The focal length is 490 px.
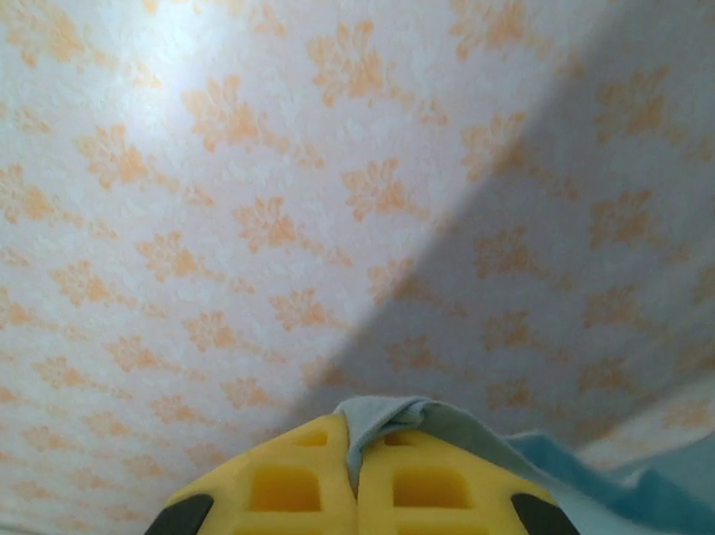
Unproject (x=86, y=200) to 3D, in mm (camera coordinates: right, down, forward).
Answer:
(-213, -53, 378)

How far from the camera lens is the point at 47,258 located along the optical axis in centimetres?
41.5

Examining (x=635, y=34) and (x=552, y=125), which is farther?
(x=552, y=125)

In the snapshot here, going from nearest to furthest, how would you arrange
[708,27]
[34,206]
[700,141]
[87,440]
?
[708,27] < [700,141] < [34,206] < [87,440]

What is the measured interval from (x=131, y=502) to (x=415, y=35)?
0.712 meters

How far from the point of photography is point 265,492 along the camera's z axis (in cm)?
7.1

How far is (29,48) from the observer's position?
1.007 feet

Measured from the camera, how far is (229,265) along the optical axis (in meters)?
0.415

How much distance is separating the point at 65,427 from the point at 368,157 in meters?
0.501

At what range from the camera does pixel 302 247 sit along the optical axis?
40.1 centimetres

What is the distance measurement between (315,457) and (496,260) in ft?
1.170

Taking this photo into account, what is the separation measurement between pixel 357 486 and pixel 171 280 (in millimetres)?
398

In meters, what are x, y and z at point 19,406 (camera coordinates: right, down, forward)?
(-0.386, 0.159, 0.553)

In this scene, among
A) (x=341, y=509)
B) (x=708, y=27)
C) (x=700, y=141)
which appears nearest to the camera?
(x=341, y=509)

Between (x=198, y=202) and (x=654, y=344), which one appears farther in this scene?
(x=654, y=344)

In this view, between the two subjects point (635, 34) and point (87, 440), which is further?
point (87, 440)

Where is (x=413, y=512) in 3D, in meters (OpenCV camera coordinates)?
(0.007, 0.031, 0.061)

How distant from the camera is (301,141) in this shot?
34.4 cm

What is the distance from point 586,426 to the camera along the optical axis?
21.41 inches

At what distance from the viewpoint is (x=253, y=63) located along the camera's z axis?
31.0 cm

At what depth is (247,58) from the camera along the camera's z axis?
309 millimetres

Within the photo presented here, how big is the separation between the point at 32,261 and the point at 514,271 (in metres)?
0.417

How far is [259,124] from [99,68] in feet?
0.355
